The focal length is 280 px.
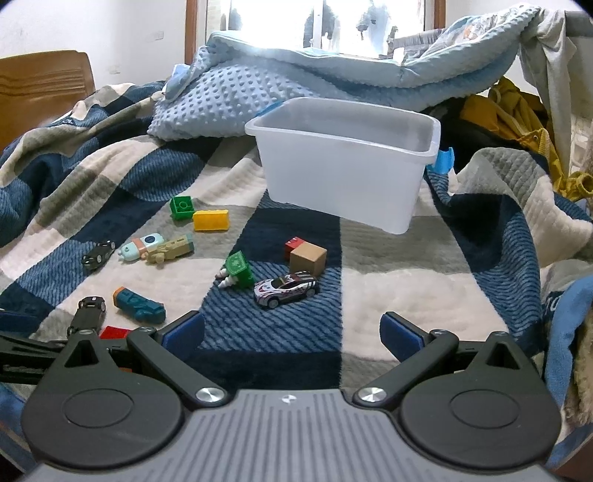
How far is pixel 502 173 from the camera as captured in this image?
340mm

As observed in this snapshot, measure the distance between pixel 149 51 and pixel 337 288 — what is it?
8.886 ft

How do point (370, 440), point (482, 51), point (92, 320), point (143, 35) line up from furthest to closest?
point (143, 35) → point (482, 51) → point (92, 320) → point (370, 440)

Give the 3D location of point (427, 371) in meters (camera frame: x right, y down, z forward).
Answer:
(0.038, 0.035, 0.066)

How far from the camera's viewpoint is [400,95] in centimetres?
49.2

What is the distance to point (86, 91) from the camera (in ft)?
4.014

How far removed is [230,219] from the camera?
0.404 metres

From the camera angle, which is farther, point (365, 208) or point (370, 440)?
point (365, 208)

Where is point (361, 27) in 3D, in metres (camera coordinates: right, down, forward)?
(0.693, -2.233, 2.058)

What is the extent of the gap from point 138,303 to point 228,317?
88mm

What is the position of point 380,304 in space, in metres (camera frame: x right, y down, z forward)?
(0.083, 0.053, 0.251)

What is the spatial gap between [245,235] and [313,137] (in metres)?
0.155

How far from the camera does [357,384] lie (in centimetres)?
18.1

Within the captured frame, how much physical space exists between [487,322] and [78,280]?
0.468 m

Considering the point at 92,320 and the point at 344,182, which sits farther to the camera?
the point at 344,182

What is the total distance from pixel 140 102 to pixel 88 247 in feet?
1.769

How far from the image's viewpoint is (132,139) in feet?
1.711

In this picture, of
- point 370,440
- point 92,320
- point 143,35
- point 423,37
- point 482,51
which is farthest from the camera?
point 143,35

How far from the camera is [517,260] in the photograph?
234 millimetres

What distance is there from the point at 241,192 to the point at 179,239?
0.188 meters

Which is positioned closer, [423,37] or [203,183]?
[203,183]

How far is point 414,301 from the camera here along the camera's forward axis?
25.6 cm

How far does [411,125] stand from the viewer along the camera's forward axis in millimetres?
406
